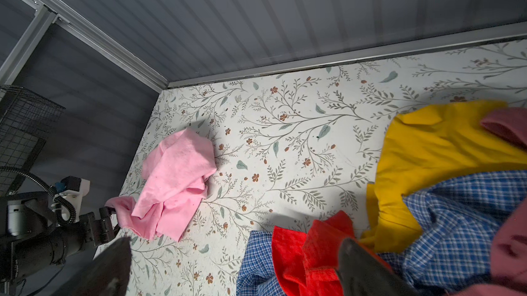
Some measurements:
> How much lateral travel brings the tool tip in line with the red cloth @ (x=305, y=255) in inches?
3.2 inches to the right, more or less.
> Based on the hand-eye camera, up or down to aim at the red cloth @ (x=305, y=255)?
In the picture, down.
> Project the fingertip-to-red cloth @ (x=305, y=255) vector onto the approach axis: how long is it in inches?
3.5 inches ahead.
